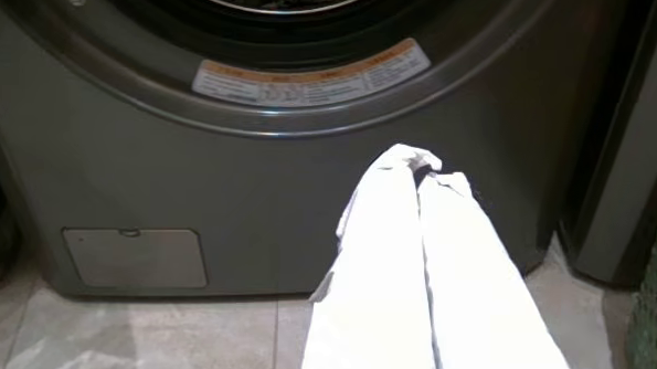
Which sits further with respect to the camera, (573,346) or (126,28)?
(573,346)

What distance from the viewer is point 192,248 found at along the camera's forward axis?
0.87 m

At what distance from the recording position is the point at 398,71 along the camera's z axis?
74.7cm

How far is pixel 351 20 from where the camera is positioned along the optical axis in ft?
2.48

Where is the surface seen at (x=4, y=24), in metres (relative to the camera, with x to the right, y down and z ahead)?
(-0.292, -0.143, 0.665)

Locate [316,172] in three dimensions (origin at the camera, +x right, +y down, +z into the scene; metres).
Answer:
(-0.014, -0.013, 0.798)

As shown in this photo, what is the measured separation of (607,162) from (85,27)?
23.26 inches

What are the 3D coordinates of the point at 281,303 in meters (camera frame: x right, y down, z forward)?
(-0.063, 0.157, 0.950)

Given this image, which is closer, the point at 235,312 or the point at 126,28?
the point at 126,28

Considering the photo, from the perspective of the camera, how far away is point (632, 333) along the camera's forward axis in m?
0.84

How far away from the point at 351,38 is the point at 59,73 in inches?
11.25

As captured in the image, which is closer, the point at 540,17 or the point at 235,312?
the point at 540,17

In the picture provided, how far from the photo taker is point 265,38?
0.74 metres

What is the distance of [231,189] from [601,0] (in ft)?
1.40

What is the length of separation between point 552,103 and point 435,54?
0.458ft

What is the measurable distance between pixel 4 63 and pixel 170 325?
388 mm

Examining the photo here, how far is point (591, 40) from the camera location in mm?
719

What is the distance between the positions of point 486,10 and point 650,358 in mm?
413

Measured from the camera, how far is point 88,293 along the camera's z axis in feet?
3.05

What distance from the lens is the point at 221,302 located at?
3.115ft

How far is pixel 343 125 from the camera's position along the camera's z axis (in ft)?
2.49
